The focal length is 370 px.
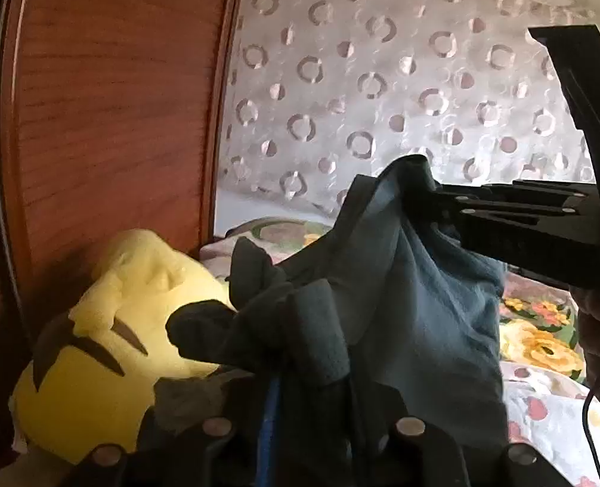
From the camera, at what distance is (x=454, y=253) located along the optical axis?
0.220m

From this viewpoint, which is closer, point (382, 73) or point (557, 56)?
point (557, 56)

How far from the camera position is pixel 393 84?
5.547 ft

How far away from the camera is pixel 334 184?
1.958 m

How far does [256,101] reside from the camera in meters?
1.873

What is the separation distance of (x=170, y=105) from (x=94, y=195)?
0.305 m

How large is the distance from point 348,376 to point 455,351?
4.08 inches

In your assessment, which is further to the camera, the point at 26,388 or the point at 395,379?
the point at 26,388

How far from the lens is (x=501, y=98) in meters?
1.573

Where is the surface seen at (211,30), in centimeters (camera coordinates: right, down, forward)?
(-23.8, -56.5, 83.4)

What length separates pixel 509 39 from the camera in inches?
56.66

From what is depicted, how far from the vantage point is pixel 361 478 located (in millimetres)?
63

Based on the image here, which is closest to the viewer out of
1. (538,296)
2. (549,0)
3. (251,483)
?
(251,483)

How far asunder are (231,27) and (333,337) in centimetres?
106.2

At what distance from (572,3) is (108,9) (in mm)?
2143

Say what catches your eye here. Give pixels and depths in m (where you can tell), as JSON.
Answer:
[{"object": "dark teal pants", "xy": [432, 320]}, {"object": "circle-pattern curtain", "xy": [378, 93], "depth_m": 1.725}, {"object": "wooden wardrobe", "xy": [80, 105], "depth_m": 0.498}, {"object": "yellow plush toy", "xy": [110, 362], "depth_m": 0.349}]

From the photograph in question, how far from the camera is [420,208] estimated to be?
219mm

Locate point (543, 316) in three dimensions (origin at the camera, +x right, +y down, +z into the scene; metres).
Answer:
(0.812, 0.235, 1.012)
